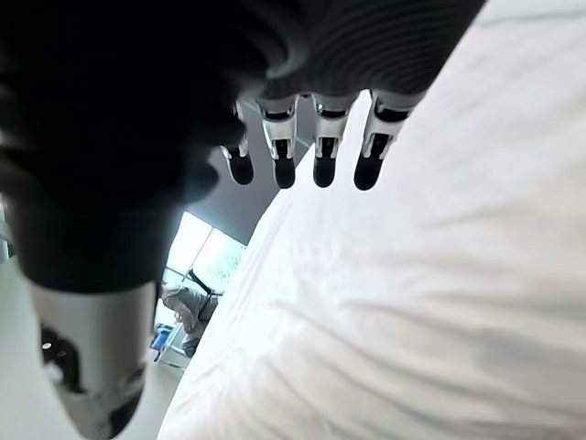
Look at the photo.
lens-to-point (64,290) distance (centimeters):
6.3
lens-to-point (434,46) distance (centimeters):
7.2
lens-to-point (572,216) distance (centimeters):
16.1
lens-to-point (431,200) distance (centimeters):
25.4
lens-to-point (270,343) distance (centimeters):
39.2
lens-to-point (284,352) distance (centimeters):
35.6
